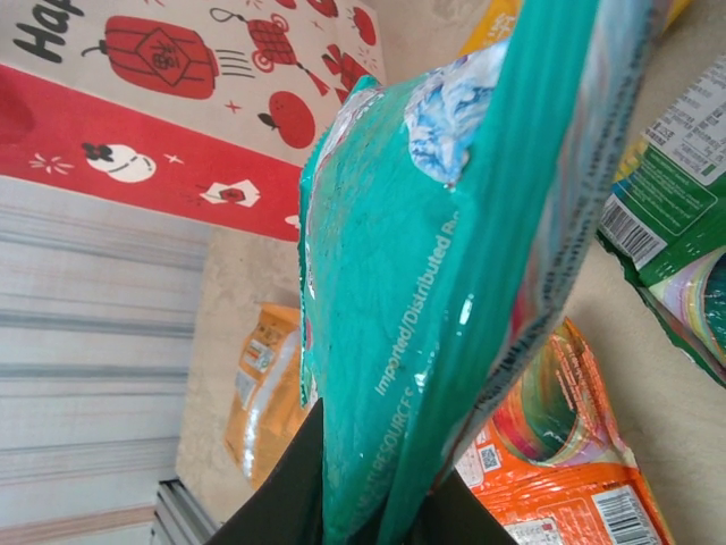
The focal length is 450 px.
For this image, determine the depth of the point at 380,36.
about 16.4 in
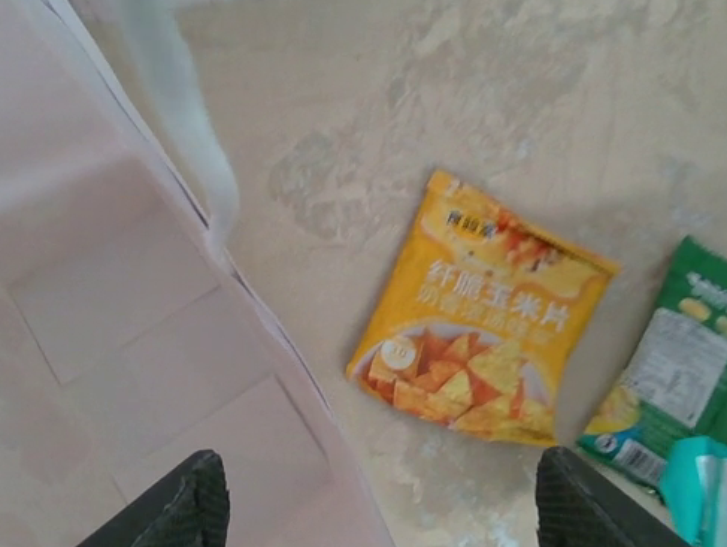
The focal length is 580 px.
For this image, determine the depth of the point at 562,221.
about 15.5 in
